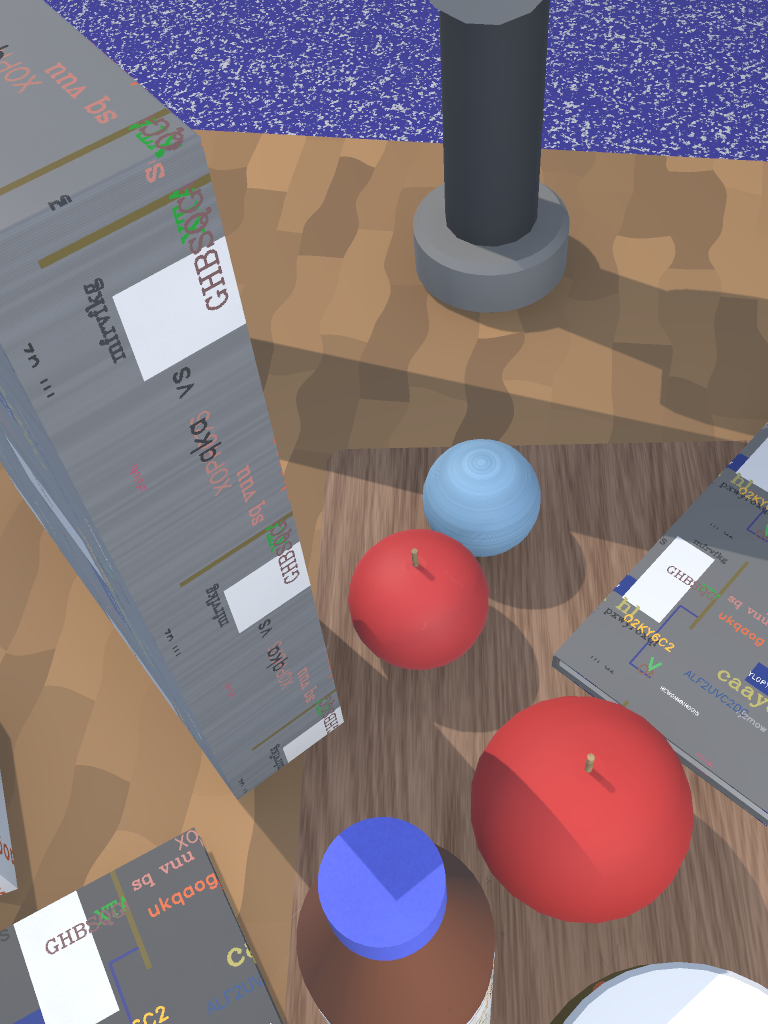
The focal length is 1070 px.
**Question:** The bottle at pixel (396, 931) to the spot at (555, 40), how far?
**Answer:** 1.841 m

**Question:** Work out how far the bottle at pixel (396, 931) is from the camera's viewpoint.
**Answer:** 0.242 m

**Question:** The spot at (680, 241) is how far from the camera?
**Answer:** 0.609 m

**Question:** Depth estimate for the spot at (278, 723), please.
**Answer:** 0.414 m

